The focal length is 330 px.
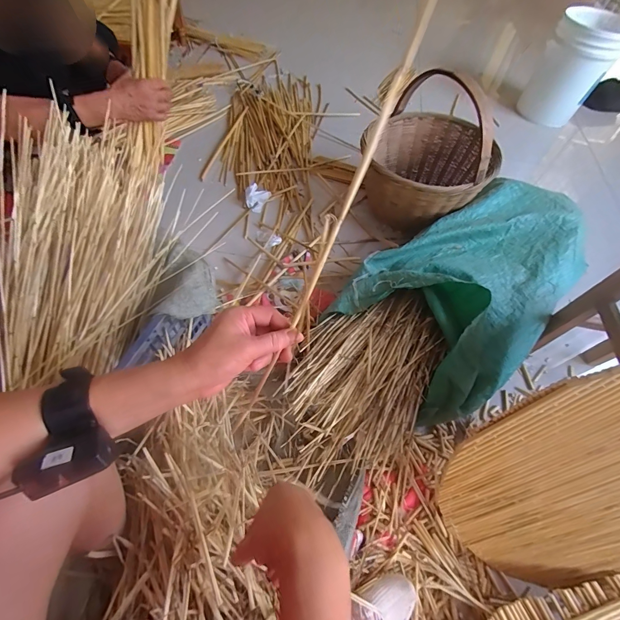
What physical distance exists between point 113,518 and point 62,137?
68.9 cm

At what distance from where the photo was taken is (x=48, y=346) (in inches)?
24.09

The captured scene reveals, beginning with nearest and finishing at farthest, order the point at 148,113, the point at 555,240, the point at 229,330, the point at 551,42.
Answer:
the point at 229,330 → the point at 148,113 → the point at 555,240 → the point at 551,42

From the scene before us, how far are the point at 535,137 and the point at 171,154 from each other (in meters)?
1.73

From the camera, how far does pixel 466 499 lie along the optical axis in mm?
562

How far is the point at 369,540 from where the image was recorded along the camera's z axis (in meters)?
0.65

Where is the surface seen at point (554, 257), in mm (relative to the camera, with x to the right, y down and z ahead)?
(664, -142, 894)

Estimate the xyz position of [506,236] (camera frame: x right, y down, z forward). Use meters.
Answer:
(0.573, -0.213, 0.960)

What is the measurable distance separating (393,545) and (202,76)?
198.9cm

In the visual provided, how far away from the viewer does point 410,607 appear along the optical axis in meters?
0.60

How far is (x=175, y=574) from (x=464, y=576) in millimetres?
567

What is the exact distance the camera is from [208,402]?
71.8cm

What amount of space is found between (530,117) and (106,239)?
210.4cm

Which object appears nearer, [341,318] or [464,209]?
[341,318]

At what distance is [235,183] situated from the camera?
1.23m

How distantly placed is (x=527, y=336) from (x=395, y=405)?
1.232 feet

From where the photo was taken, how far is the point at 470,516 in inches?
23.04

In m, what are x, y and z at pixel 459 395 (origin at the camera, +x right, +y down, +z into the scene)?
(0.329, 0.189, 0.727)

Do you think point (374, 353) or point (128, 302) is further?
point (374, 353)

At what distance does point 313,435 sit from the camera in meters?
0.69

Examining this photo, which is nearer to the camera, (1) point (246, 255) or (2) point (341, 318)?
(2) point (341, 318)

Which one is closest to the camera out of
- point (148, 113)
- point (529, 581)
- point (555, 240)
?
point (529, 581)

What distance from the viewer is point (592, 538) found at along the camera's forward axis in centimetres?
55.6
